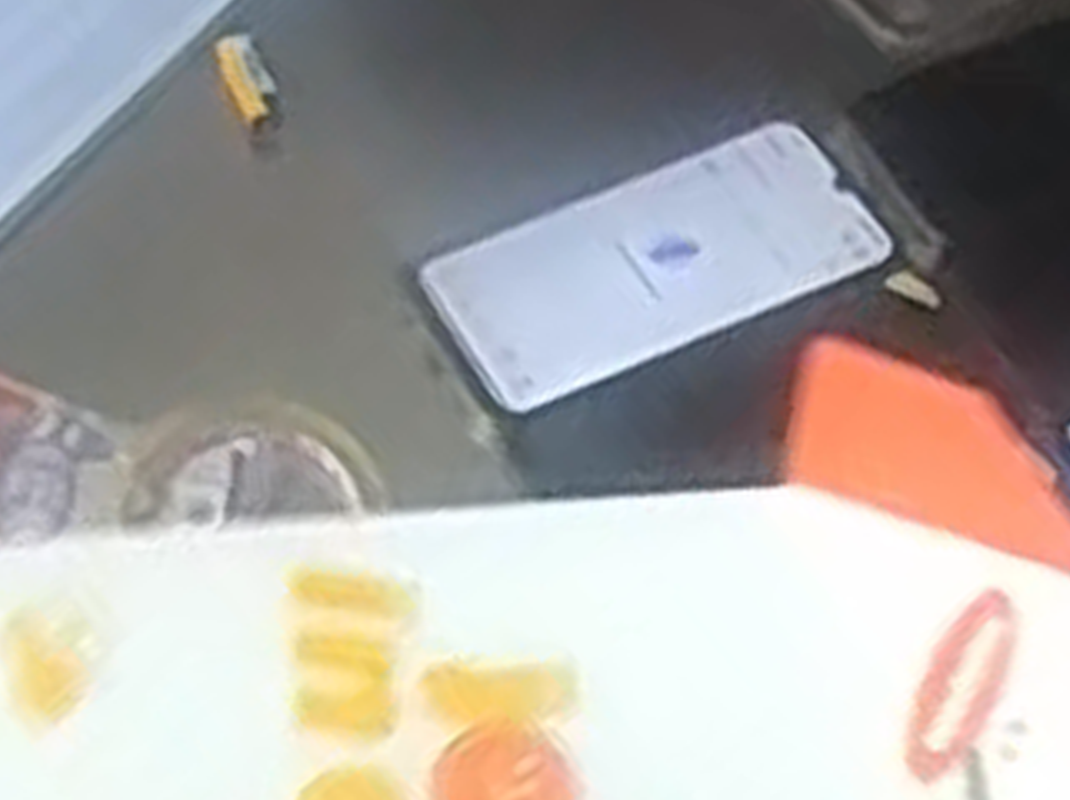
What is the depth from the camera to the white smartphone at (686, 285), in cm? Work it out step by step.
Edges: (453, 348), (848, 183)
Real span across the line of sight ≈ 15.5 cm
Span in the image = sqrt((848 - 453)^2 + (348 - 183)^2) = 428 px
Focal length ≈ 2300 px
Depth = focal length * real span / span in the image = 2300 * 15.5 / 428 = 83.3 cm
